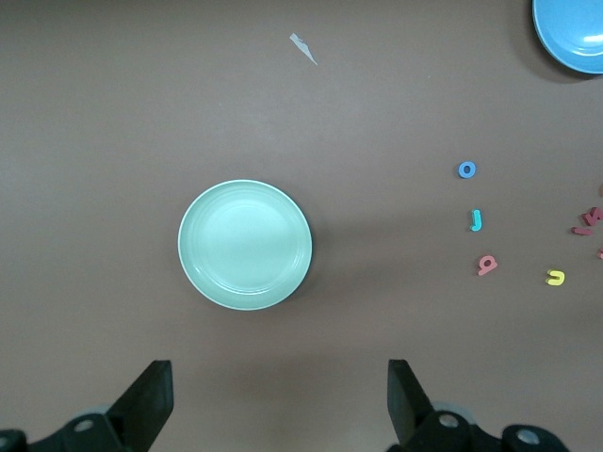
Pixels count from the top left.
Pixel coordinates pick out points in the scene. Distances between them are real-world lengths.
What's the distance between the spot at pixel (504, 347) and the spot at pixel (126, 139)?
675 millimetres.
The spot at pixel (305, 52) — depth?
514 millimetres.
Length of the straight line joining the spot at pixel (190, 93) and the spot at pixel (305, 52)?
174 millimetres.
